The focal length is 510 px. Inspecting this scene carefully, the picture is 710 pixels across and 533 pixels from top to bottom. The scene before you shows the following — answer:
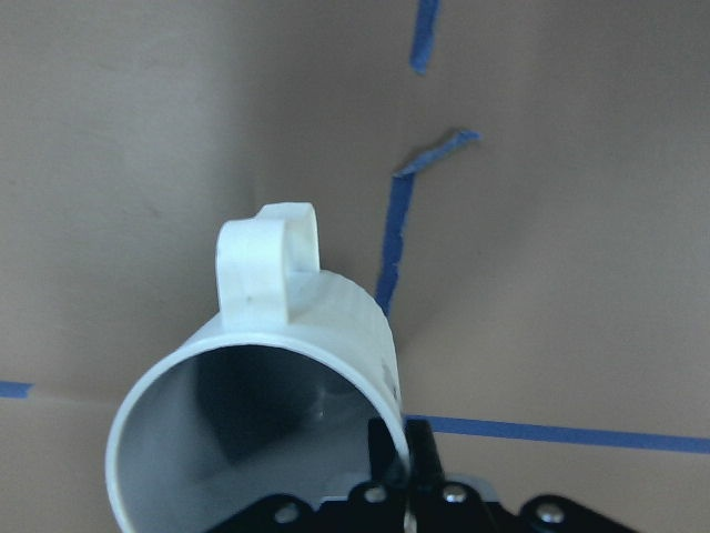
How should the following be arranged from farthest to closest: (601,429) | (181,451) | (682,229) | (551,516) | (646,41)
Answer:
(601,429) → (682,229) → (646,41) → (181,451) → (551,516)

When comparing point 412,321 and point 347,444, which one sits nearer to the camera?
point 347,444

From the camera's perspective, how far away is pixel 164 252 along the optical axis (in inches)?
9.11

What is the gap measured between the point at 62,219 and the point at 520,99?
20.2 cm

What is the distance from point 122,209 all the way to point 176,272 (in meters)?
0.036

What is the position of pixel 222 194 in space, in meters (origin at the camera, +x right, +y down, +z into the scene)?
(-0.058, -0.032, 0.222)

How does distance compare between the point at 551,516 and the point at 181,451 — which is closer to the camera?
the point at 551,516

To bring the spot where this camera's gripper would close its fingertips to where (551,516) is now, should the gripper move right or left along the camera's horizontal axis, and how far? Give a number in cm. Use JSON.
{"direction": "right", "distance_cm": 2.6}

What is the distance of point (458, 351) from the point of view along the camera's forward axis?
248 millimetres

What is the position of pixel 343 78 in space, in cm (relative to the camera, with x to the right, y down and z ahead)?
(-0.6, -7.6, 20.4)

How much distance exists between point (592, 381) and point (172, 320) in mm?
207

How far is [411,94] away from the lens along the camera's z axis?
8.13 inches

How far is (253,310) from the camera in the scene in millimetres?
139

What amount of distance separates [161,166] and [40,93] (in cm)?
5.4

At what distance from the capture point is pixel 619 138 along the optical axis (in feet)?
0.696

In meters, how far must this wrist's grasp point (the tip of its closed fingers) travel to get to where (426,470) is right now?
0.035

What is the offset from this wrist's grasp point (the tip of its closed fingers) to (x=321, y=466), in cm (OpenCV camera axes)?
(-2.7, 1.9, 3.9)

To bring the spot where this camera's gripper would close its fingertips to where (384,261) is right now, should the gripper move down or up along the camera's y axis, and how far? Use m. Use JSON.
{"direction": "up", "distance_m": 0.061}

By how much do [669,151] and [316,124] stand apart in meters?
0.147

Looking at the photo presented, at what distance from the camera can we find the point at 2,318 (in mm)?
244

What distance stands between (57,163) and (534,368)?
0.772ft

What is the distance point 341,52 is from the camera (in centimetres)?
20.1

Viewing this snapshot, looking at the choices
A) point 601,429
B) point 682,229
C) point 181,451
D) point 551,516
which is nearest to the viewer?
point 551,516

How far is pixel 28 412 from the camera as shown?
0.865 feet

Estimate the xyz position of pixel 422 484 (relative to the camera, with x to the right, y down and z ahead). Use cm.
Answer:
(1.5, 5.1, 12.1)

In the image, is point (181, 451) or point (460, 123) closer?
point (181, 451)

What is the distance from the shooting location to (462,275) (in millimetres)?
234
